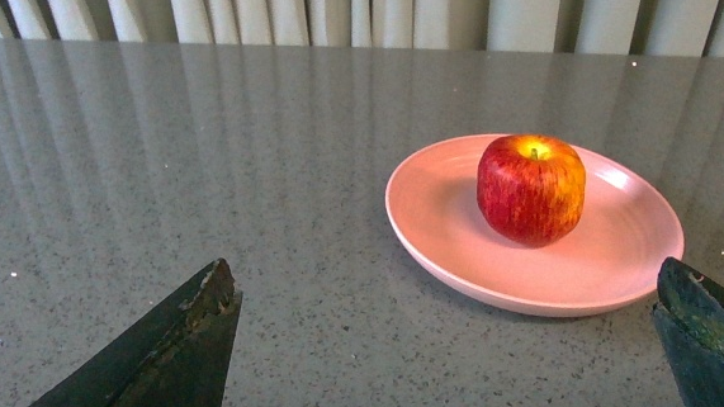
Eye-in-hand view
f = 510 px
How far do I shift left or right to line up with the plate located at (x=620, y=254)? Measure in meters. Digits only. Positive means left. Answer: -0.140
How far forward of the tool tip is the plate located at (x=620, y=254), along the tool axis? Measure in meters. Digits only. Answer: 0.175
